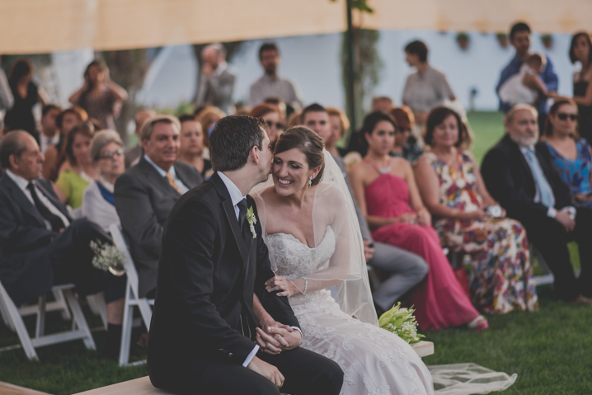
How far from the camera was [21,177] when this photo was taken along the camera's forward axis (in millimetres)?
6041

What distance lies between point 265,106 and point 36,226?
2.48m

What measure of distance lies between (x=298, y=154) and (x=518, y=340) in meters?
2.56

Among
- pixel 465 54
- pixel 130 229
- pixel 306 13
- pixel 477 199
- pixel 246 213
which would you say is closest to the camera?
pixel 246 213

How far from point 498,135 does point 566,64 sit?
3.24 m

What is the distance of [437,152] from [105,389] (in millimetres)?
4567

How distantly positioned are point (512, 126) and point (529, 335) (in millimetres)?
2324

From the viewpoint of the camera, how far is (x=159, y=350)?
11.0 feet

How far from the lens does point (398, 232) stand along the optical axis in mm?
6663

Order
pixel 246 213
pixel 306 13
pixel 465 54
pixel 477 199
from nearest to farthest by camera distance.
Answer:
1. pixel 246 213
2. pixel 477 199
3. pixel 306 13
4. pixel 465 54

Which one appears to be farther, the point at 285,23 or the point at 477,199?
the point at 285,23

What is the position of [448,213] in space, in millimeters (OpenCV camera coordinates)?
(1316, 142, 7101)

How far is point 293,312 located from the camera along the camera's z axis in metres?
3.93

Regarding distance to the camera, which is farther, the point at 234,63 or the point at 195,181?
the point at 234,63

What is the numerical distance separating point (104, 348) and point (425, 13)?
6.02 meters

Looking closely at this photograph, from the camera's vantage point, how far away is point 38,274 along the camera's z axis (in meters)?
5.82

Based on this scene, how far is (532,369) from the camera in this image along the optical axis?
203 inches

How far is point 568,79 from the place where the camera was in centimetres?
1501

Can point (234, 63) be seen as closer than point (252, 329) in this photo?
No

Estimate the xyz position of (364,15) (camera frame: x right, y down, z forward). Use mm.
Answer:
(861, -2277, 10196)

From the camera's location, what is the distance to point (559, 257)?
7.18 m

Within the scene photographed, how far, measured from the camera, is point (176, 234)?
10.8 feet

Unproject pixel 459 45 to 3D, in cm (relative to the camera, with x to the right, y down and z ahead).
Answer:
(333, -309, 1664)
